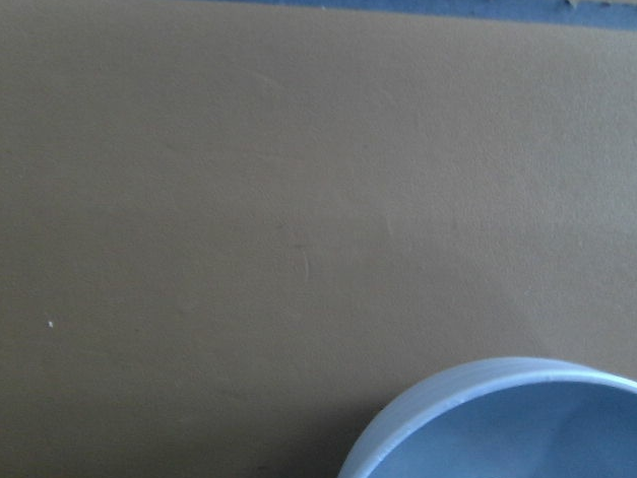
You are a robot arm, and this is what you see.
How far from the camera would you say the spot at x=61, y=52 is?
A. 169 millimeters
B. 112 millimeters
A.

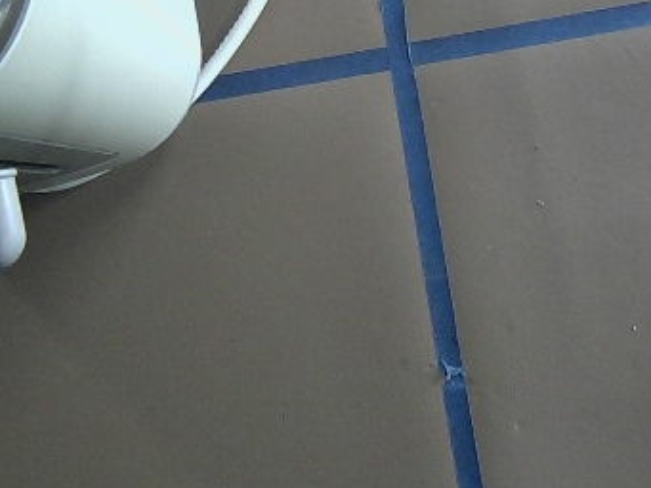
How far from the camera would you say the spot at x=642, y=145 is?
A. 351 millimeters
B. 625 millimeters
A.

